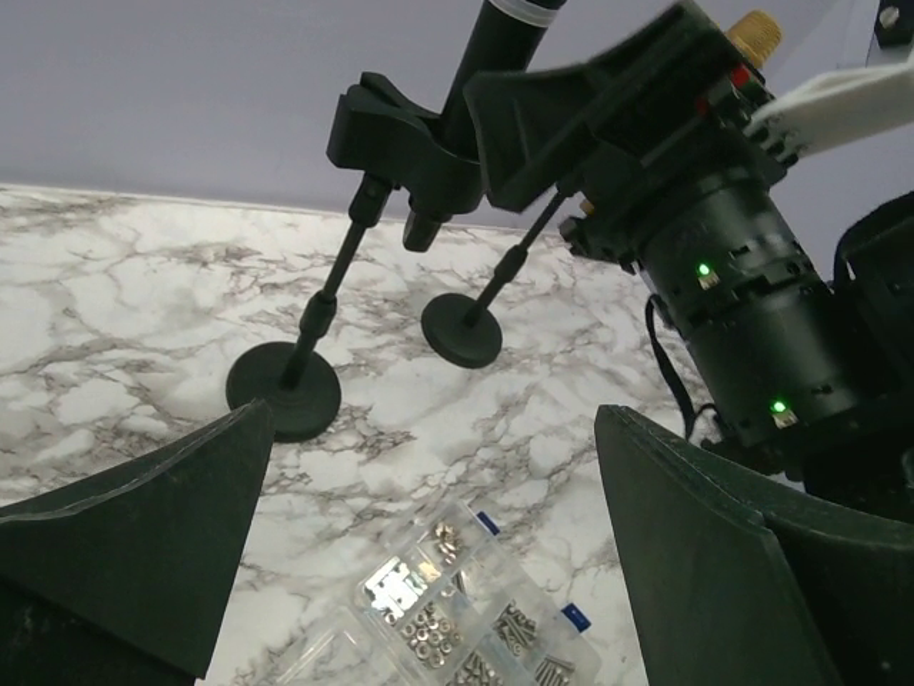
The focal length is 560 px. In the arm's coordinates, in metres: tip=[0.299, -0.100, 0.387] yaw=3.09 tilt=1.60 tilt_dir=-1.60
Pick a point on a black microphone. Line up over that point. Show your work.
Black microphone: pixel (509, 29)
Where the gripper would land: (226, 682)
Error right in the image ≈ 0.014 m
Error up in the image ≈ 0.207 m
Image right, in the arm's axes = (cos(yaw), sin(yaw)) = (cos(3.09), sin(3.09)) = (-0.999, 0.052)
Image up, in the arm's axes = (-sin(yaw), cos(yaw)) = (-0.052, -0.999)
Move = error right · image right + error up · image up = 0.014 · (-0.999, 0.052) + 0.207 · (-0.052, -0.999) = (-0.025, -0.206) m
New position = tip + move = (0.299, -0.100) + (-0.025, -0.206) = (0.274, -0.306) m
Distance to move = √((-0.025)² + (-0.206)²) = 0.208 m
Lined up to begin with (within 0.02 m)? 0.208 ≥ 0.02, so no
